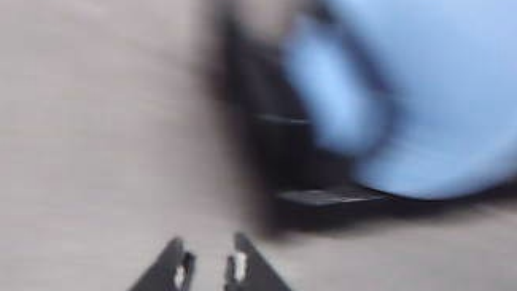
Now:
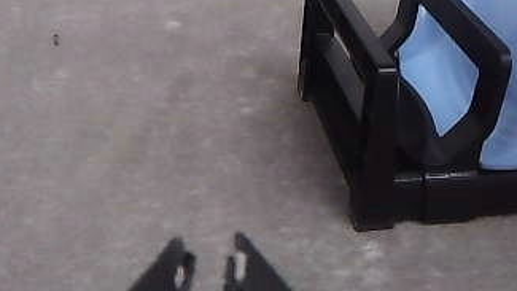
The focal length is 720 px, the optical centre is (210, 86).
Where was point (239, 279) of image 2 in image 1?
on the gripper
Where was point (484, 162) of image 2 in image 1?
[365, 183]
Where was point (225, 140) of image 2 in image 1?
[129, 147]
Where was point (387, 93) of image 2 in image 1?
[277, 138]
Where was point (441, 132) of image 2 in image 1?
[330, 144]
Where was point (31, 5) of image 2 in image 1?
out of view
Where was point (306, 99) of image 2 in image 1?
[208, 95]
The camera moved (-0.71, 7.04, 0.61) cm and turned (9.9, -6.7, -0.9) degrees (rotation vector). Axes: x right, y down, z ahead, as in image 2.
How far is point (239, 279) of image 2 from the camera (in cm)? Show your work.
Same point in image 1: it moves with the camera, so can't triangulate
Estimated depth: about 11.1 cm
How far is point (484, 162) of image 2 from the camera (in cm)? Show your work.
Same point in image 1: (365, 183)
Lens distortion: small
Corrected for the turn = (365, 183) rotated by (-9.9, 6.7, 0.9) degrees = (462, 323)
Disparity in y = 323 - 162 = 161 px
Pixels from centre = 323 - 86 = 237 px
Depth = (focal length * move down - pixels from centre * move ahead) / disparity = (720 * 7.04 - 237 * 0.61) / 161 = (5068.8 - 144.57) / 161 = 4924.23 / 161 = 30.6 cm
